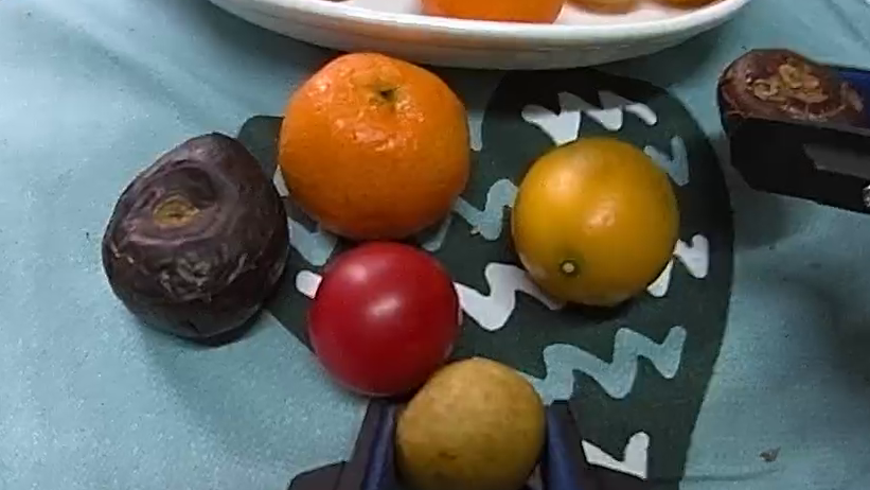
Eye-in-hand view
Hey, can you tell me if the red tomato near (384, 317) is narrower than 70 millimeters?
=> Yep.
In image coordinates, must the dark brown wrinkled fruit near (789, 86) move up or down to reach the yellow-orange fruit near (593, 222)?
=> Down.
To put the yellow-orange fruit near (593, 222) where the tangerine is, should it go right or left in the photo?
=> Left.
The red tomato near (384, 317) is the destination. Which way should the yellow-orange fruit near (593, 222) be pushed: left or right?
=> Left.
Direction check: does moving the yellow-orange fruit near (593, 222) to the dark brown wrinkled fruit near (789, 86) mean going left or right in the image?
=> Right.
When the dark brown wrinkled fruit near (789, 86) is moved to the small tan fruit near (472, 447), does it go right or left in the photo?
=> Left.
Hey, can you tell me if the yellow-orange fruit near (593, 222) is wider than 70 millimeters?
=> Nope.
